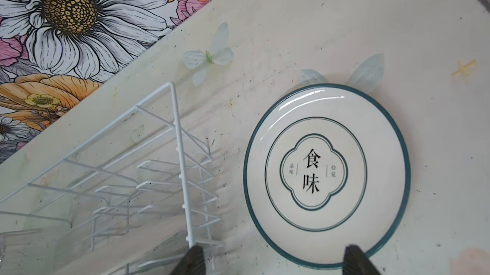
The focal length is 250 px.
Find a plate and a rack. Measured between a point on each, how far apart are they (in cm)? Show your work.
Plate: pixel (326, 173), depth ≈ 27.0 cm
Rack: pixel (124, 181), depth ≈ 43.8 cm
Offset in the image plane ≈ 32.0 cm
Depth offset = 43.8 − 27.0 = 16.8 cm
Total distance = √(offset in the image plane² + depth offset²) = √(32.0² + 16.8²) = 36.1 cm
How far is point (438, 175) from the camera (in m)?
0.230
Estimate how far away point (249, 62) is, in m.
0.381
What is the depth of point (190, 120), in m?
0.403
